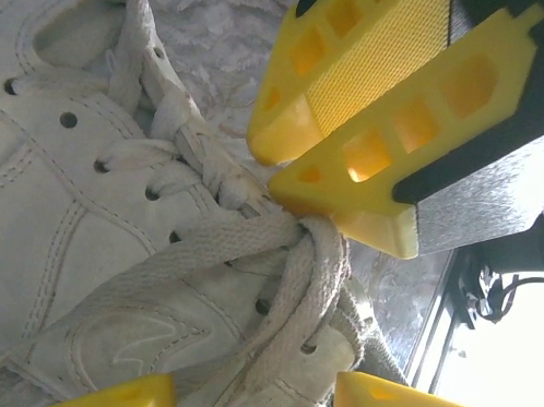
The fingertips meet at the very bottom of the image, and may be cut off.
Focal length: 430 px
### Is the shoe at 77,222 beyond where the jaws end up after a 2 in advance along their pointing direction?
[a] No [b] Yes
a

### Before approaching the shoe at 77,222, how far must I move horizontally and vertically to be lined up?
[a] right: 1.7 in; down: 1.2 in [b] left: 1.7 in; down: 1.2 in [c] right: 1.7 in; up: 1.2 in [d] left: 1.7 in; up: 1.2 in
d

